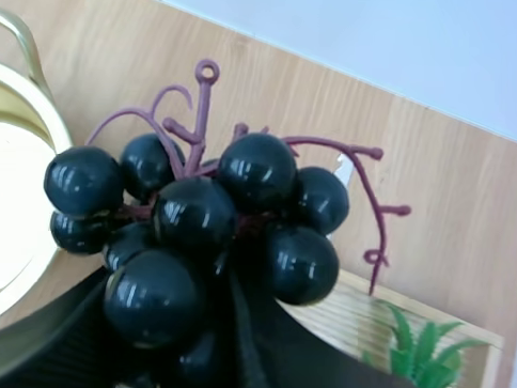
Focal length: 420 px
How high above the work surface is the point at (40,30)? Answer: 0.0cm
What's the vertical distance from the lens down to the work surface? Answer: 30.7cm
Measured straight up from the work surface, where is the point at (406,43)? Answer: 1.8cm
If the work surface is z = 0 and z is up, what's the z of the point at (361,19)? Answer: 1.9cm
